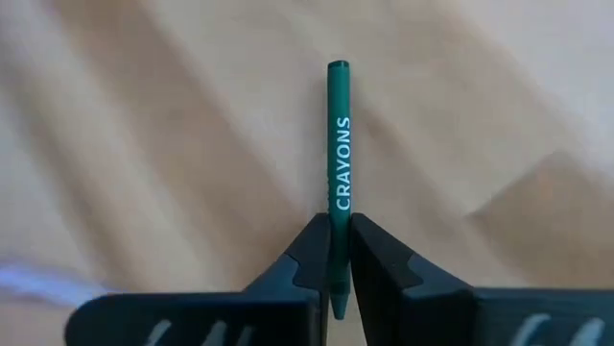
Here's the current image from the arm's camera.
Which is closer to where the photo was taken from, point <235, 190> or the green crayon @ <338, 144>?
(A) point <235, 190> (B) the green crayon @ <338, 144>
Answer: (B)
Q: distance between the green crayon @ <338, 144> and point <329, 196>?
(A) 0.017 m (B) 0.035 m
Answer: (A)
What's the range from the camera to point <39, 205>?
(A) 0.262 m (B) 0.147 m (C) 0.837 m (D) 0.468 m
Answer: (B)
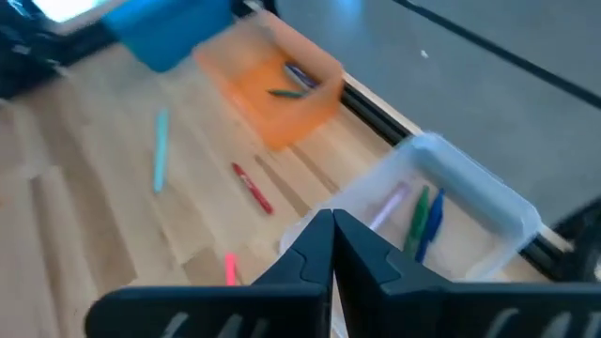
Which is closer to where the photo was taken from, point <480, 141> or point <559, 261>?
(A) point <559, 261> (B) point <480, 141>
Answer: (A)
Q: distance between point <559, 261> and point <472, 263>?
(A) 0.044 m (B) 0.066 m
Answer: (B)
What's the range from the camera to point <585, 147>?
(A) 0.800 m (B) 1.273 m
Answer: (B)
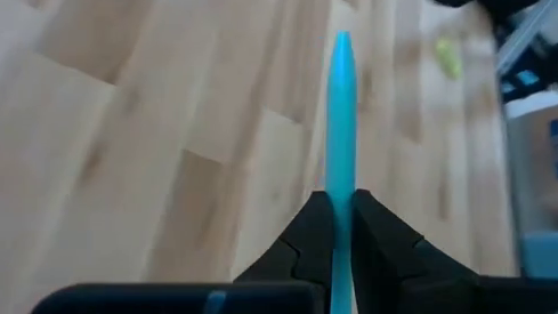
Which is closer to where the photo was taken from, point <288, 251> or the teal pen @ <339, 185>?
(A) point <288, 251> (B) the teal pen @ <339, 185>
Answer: (A)
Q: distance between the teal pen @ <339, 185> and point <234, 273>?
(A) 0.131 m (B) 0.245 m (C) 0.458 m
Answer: (A)
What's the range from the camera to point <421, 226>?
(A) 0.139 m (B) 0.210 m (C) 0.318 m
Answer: (C)
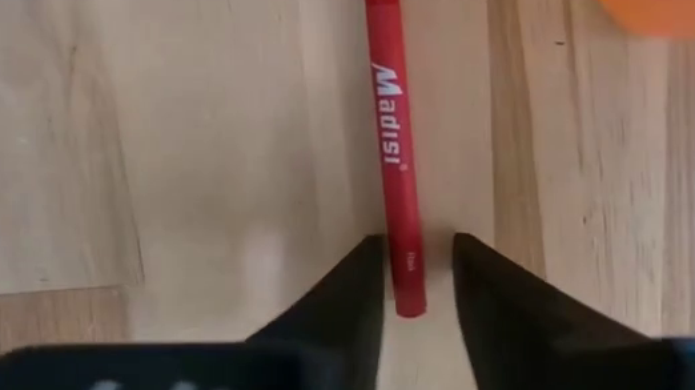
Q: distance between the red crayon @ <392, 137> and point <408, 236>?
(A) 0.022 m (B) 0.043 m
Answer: (A)
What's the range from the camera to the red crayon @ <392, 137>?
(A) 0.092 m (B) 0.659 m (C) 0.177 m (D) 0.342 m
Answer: (A)
